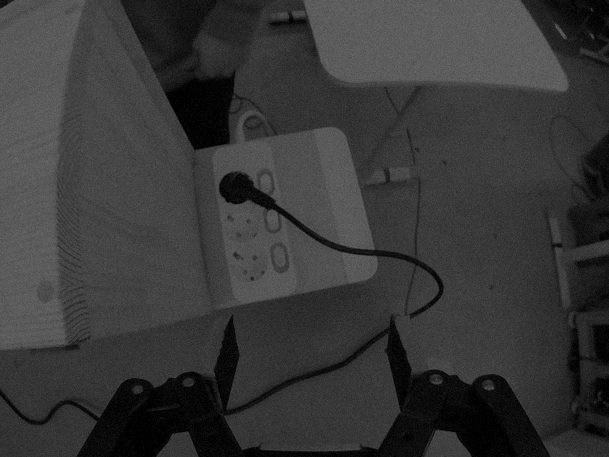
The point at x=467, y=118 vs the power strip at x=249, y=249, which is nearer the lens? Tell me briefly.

The power strip at x=249, y=249 is in front.

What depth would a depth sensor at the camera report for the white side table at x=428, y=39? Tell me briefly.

About 56.8 cm from the camera.

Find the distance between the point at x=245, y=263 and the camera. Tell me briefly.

Close to 35.6 cm.

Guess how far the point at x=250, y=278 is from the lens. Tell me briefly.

Depth: 35.3 cm.

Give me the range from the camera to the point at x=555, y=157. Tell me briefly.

Roughly 159.8 cm.

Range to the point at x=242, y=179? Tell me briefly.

Approximately 36.5 cm.

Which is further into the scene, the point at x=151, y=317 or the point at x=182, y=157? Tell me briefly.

The point at x=182, y=157, by depth.

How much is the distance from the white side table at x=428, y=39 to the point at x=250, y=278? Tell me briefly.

Somewhere around 56.4 cm.

